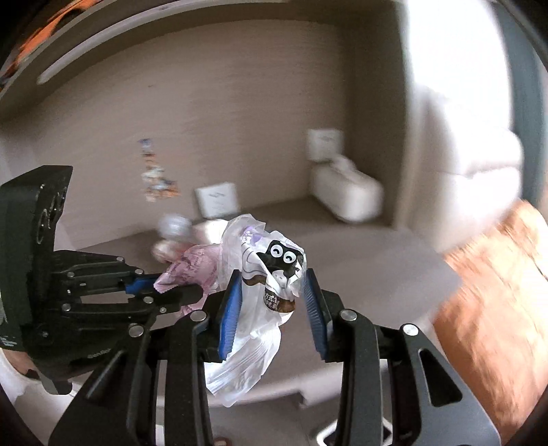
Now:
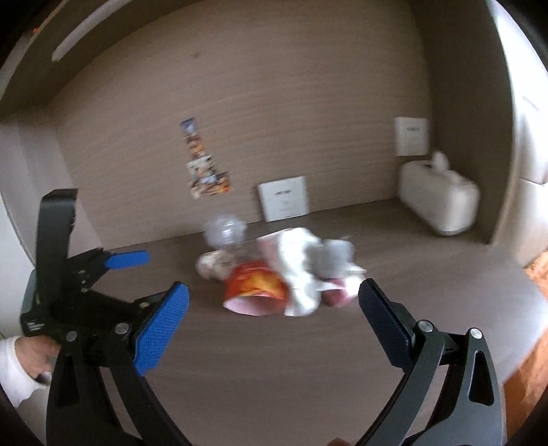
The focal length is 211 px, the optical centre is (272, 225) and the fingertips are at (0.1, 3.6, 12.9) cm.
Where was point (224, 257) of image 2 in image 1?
[172, 243]
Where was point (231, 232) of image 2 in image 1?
[178, 227]
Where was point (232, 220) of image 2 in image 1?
[179, 218]
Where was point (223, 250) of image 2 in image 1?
[172, 239]
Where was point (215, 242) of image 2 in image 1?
[167, 235]
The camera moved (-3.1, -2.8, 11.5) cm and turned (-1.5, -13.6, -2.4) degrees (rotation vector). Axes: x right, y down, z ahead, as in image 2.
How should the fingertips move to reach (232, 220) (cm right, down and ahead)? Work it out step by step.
Match in image 1: (179, 218)
Lens distortion: too large to triangulate
Depth by eye ≈ 34.2 cm
Right of the camera = (x − centre x) × depth / focal length = (232 − 272) × 34.2 / 211 = -6.5 cm
Down from the camera = (y − centre y) × depth / focal length = (220 − 225) × 34.2 / 211 = -0.8 cm
Offset = (right, down, depth) − fingertips = (-6.5, -0.8, 34.2) − (0.1, 3.6, 12.9) = (-6.6, -4.4, 21.3) cm
Between the fingers? no
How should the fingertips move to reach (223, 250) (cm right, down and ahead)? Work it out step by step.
Match in image 1: (172, 239)
Lens distortion: small
Corrected for the turn = (172, 239) rotated by (1.5, 13.6, 2.4) degrees = (228, 230)
Disparity in y = 230 − 250 = -20 px
Pixels from centre = 230 − 225 = 5 px
Depth = (focal length × move down − pixels from centre × move ahead) / disparity = (211 × (-2.8) − 5 × 11.5) / (-20) = (-590.8 − 57.5) / (-20) = -648.3 / (-20) = 32.4 cm
Right of the camera ≈ -7.6 cm
Down from the camera ≈ 4.0 cm
Offset = (right, down, depth) − fingertips = (-7.6, 4.0, 32.4) − (0.1, 3.6, 12.9) = (-7.7, 0.4, 19.5) cm
Between the fingers? no
